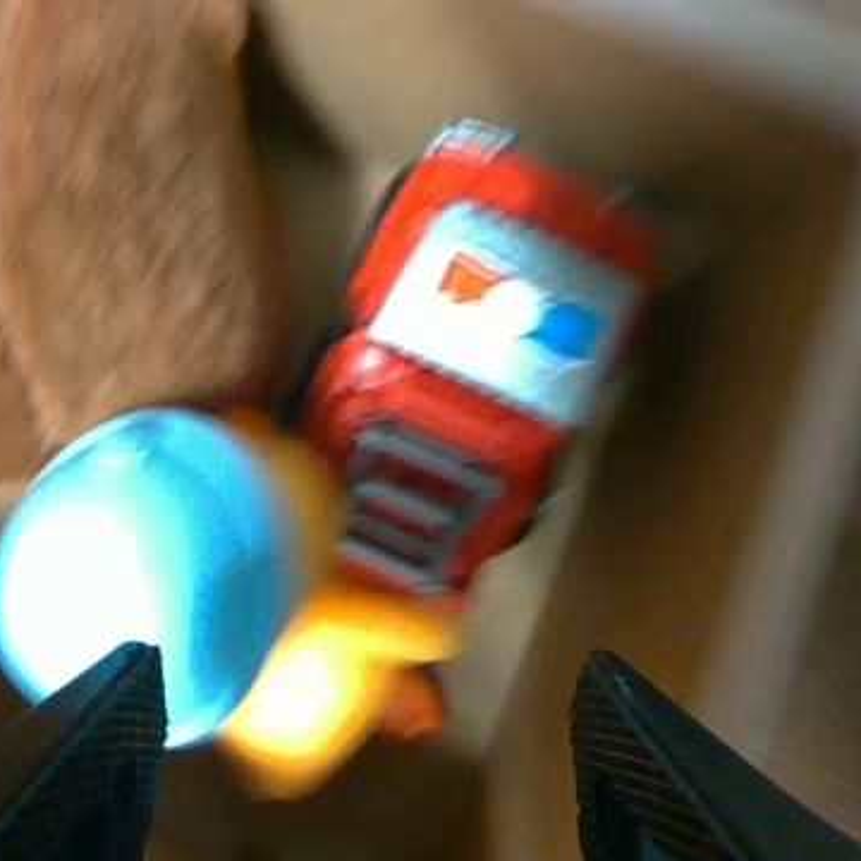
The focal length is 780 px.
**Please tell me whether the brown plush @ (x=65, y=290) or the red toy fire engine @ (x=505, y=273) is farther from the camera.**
red toy fire engine

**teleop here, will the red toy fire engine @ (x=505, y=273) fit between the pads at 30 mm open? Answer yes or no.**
No

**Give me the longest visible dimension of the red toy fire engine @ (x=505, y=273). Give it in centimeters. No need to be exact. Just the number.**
9

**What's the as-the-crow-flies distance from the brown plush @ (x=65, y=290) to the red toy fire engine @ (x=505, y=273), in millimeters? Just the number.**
79

